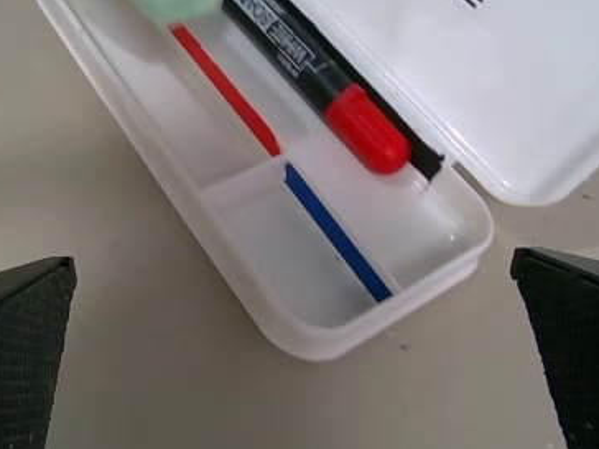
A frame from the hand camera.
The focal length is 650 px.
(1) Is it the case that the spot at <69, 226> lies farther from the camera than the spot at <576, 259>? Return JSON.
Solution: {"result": true}
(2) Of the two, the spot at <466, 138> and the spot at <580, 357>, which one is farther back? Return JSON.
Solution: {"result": "spot at <466, 138>"}
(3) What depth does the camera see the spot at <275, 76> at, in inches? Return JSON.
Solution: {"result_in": 10}
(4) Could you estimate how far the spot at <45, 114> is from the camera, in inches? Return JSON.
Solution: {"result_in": 9}
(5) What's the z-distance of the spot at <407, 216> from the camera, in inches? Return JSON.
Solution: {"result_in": 9}
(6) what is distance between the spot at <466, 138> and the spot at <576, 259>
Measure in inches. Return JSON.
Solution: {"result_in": 6}
